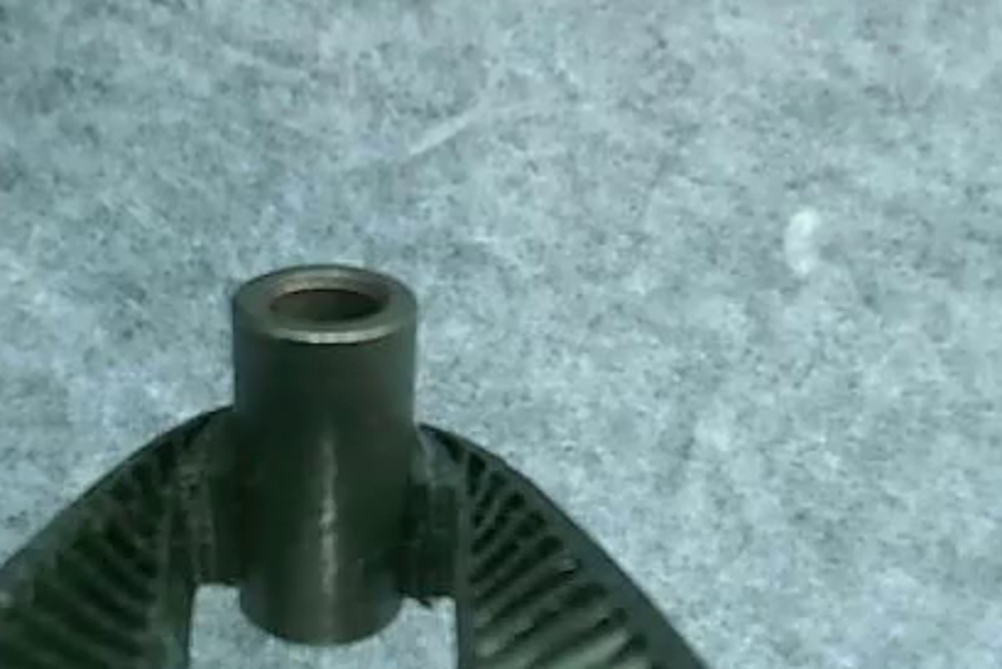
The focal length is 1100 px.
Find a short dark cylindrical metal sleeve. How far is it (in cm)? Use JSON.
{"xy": [322, 334], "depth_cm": 10.4}
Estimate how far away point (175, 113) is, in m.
0.153
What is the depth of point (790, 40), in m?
0.161
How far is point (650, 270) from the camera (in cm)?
15.8
